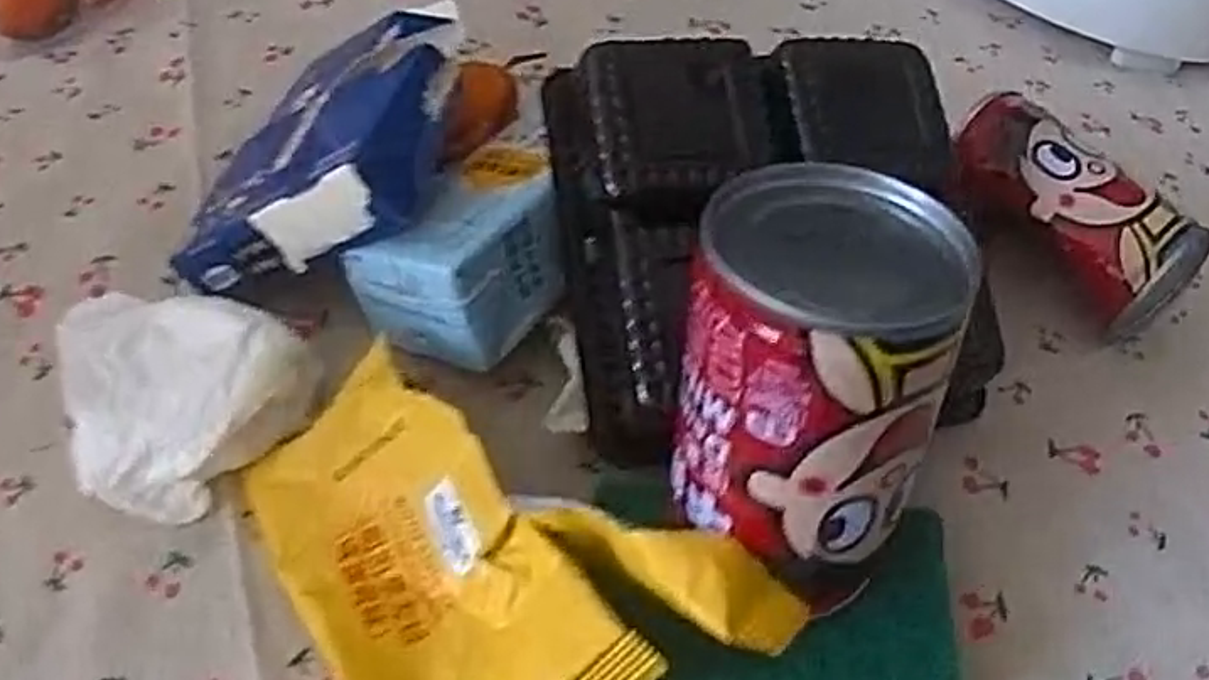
Set the gripper width for the blue carton seen at (x=456, y=291): how wide is it? Answer: Roughly 4.3 centimeters
Find the distance between the white tissue seen at (x=184, y=390) and the red can seen at (x=1130, y=245). Answer: Roughly 26.9 centimeters
What size is the blue carton seen at (x=456, y=291) along its longest edge? Answer: Roughly 6.1 centimeters
Which one's further back, the red can seen at (x=1130, y=245) or the white tissue seen at (x=184, y=390)? Answer: The red can
Which one is more distant from the lens: the yellow snack wrapper seen at (x=466, y=642) or the blue carton seen at (x=456, y=291)? Answer: The blue carton
